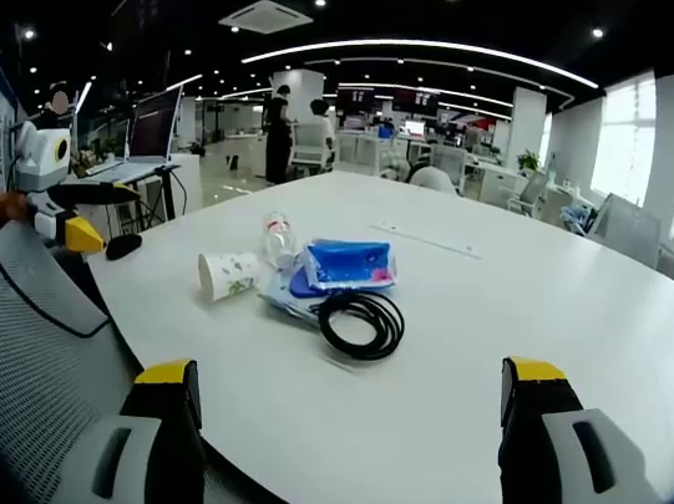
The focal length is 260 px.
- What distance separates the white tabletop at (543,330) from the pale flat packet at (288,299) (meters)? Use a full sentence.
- Measured point to point, the white tabletop at (543,330) and the pale flat packet at (288,299) are 0.415 m apart.
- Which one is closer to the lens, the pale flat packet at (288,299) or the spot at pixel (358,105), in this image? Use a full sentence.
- Comparing the pale flat packet at (288,299) and the spot at pixel (358,105), the smaller distance from the camera belongs to the pale flat packet at (288,299).
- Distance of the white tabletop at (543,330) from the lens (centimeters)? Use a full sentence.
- The distance from the camera to the white tabletop at (543,330) is 32.0 cm.
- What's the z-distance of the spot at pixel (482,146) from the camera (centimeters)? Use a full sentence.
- The z-distance from the camera to the spot at pixel (482,146) is 481.8 cm.
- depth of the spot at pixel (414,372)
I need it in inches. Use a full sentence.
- From where the picture was taken, the spot at pixel (414,372) is about 10.7 in away.
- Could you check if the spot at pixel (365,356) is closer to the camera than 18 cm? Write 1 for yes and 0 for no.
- 0
